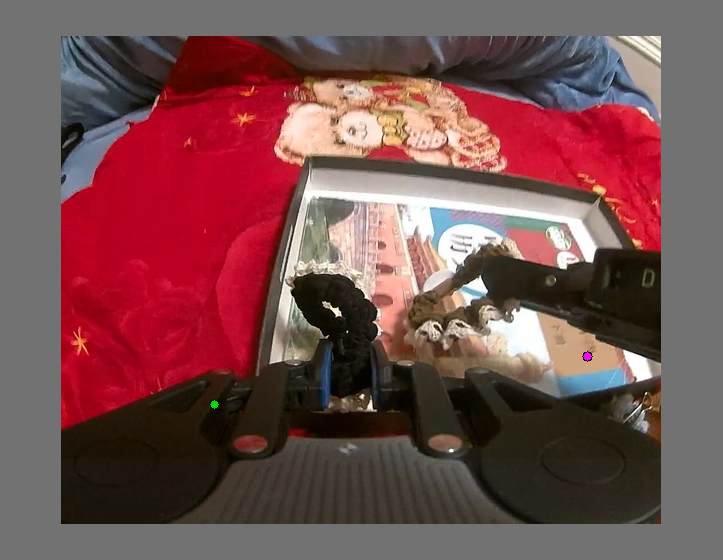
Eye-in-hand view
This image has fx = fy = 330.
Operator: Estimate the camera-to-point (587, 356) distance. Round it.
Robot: 0.21 metres
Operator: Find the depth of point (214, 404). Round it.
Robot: 0.07 metres
